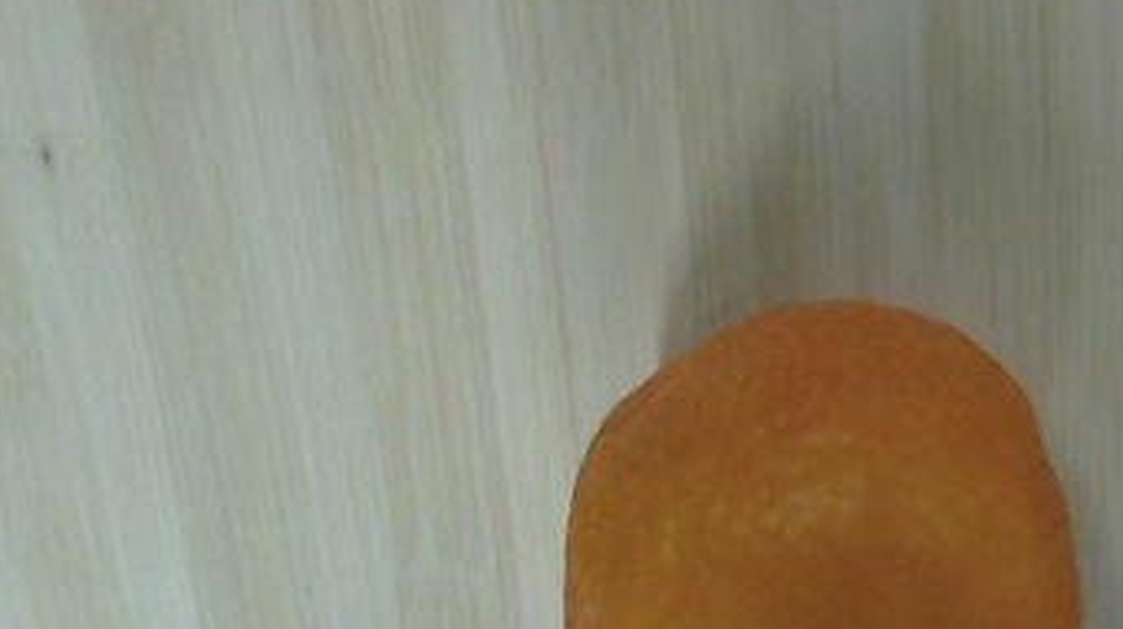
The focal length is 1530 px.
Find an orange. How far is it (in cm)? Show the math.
Position in the image: (828, 584)
Edge pixels: (564, 584), (1078, 584)
Apparent size = 1078 - 564 = 514 px
Physical size ≈ 6.6 cm
Depth = focal length · physical size / apparent size = 1530 · 6.6 / 514 = 19.6 cm
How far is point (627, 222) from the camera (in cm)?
24.4
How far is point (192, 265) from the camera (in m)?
0.256
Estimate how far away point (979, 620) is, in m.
0.184
